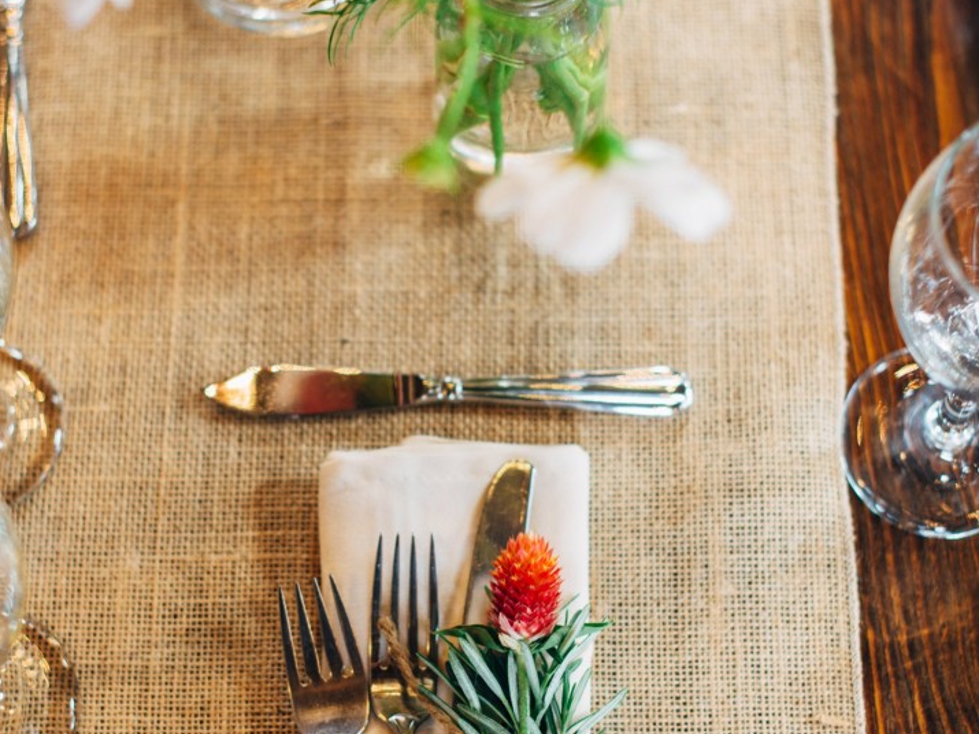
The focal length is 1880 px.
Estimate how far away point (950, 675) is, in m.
0.696
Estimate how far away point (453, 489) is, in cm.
68.0
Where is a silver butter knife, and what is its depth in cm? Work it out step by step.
Location: (449, 390)
Edges: (207, 390), (693, 393)
Span in the image = √((693 - 207)² + (393 - 390)²) = 486 px
Actual span ≈ 18.4 cm
Distance = focal length · actual span / span in the image = 1880 · 18.4 / 486 = 71.2 cm
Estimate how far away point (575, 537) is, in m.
0.675
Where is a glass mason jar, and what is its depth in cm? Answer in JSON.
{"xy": [522, 71], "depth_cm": 65.4}
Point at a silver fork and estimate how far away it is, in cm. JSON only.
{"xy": [327, 696], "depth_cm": 65.2}
